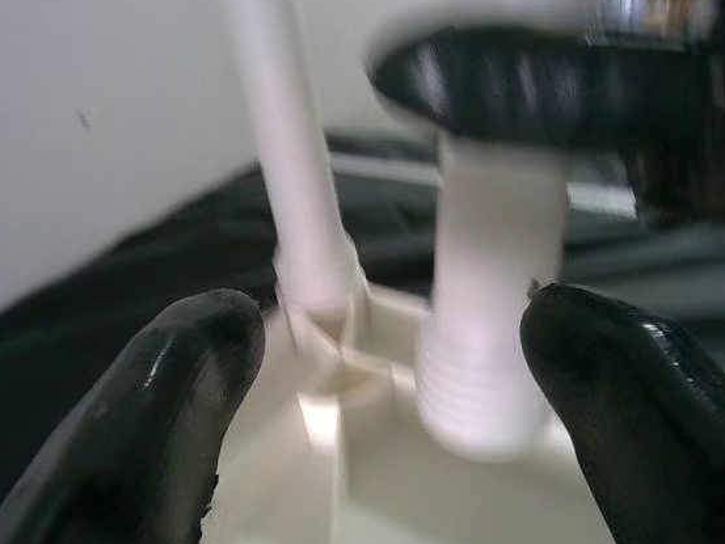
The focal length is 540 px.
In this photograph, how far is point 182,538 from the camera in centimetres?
6.6

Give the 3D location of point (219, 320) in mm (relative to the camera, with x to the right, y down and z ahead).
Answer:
(-23, 8, 83)

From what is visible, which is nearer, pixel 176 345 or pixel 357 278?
pixel 176 345

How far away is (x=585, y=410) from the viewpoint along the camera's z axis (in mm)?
81

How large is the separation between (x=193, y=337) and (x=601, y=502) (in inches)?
2.48

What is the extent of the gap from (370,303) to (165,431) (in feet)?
0.888

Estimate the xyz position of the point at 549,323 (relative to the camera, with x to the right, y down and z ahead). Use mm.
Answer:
(32, 9, 92)

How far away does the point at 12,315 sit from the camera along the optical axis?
1.452 ft

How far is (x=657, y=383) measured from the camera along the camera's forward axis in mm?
67

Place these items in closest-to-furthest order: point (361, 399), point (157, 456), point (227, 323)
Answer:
1. point (157, 456)
2. point (227, 323)
3. point (361, 399)

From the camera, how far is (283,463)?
291 mm

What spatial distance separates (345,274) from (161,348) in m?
0.239

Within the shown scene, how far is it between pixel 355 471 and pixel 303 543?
46mm

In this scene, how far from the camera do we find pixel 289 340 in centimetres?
31.7

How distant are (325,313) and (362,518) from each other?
0.111 metres

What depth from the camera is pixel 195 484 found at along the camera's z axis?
70mm

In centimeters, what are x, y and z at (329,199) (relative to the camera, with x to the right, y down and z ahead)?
(-1.8, -3.9, 29.2)

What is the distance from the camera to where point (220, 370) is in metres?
0.079

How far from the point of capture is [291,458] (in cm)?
29.3

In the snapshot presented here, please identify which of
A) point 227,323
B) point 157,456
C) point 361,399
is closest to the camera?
point 157,456

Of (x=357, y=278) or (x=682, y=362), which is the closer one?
(x=682, y=362)

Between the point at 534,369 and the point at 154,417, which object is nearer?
the point at 154,417
